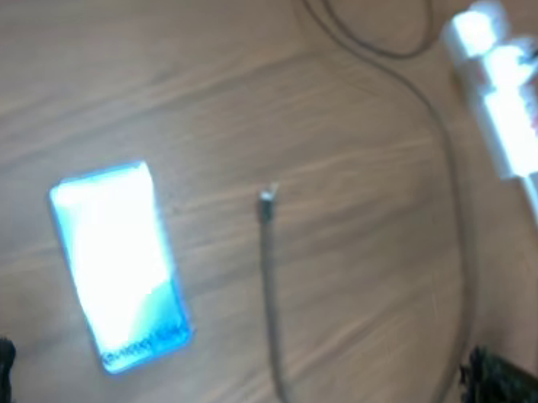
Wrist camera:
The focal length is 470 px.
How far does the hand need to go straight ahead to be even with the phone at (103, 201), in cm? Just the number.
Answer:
28.3
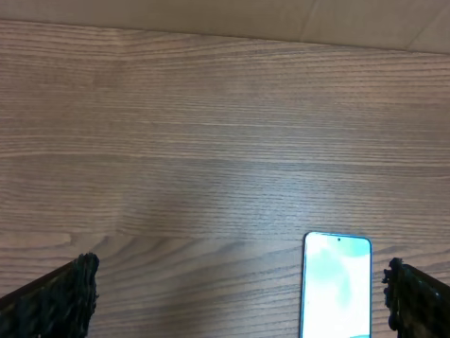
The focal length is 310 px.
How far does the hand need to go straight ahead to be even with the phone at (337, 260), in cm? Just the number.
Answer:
18.7
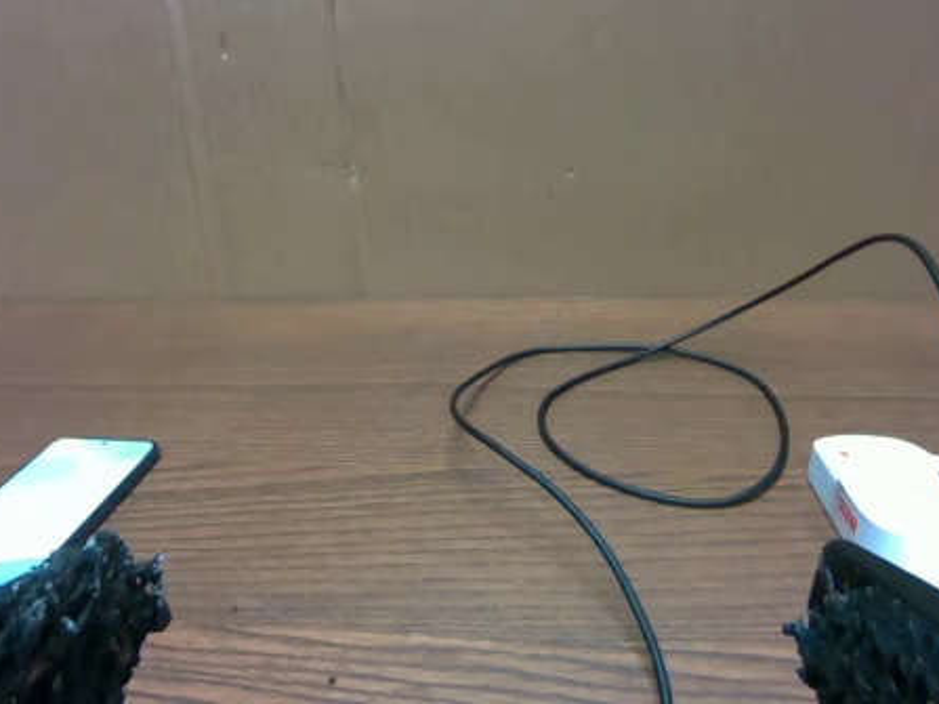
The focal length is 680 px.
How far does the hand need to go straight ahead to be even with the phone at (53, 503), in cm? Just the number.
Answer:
23.3
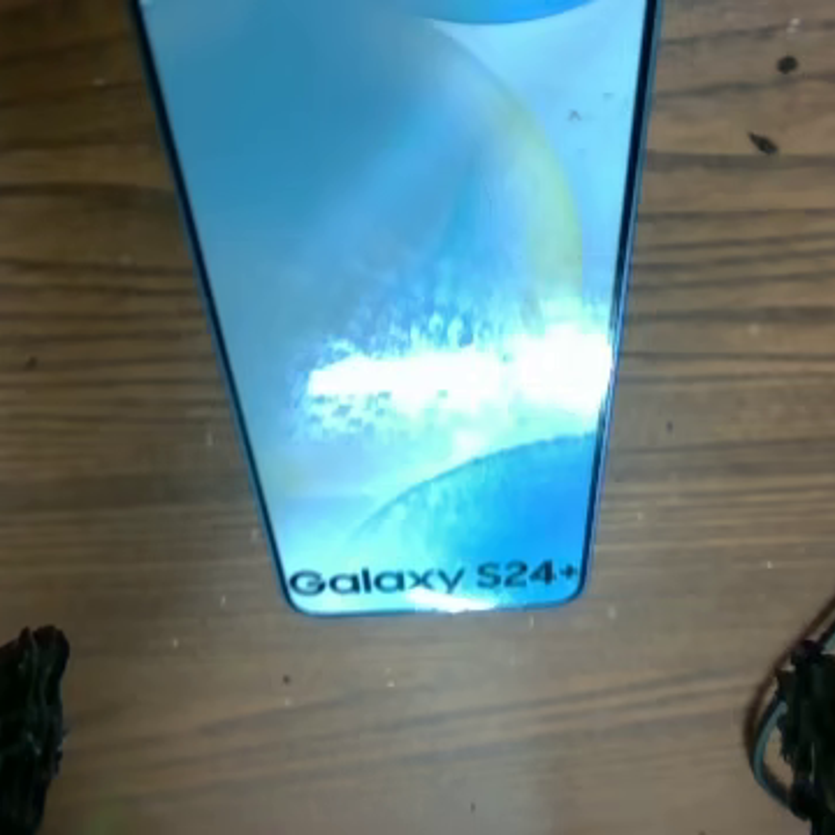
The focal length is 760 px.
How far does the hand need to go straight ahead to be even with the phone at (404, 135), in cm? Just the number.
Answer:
5.3
